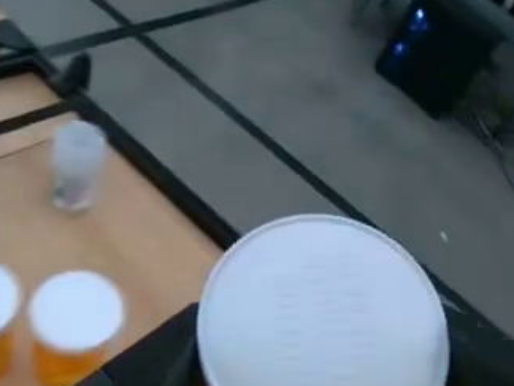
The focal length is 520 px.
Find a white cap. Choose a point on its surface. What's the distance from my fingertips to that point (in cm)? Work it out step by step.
Where the fingertips would meet: pixel (327, 334), depth ≈ 10.9 cm
White cap: pixel (75, 308), depth ≈ 26.3 cm
Forward = object depth - fingertip depth = 26.3 - 10.9 = 15.4 cm
Right of the fingertips ≈ -11.4 cm
Down from the fingertips ≈ 1.4 cm
Straight-line distance = √(forward² + right² + down²) = √(15.4² + (-11.4)² + 1.4²) = 19.2 cm
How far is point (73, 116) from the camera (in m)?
0.643
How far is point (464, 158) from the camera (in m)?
2.260
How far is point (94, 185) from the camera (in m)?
0.529
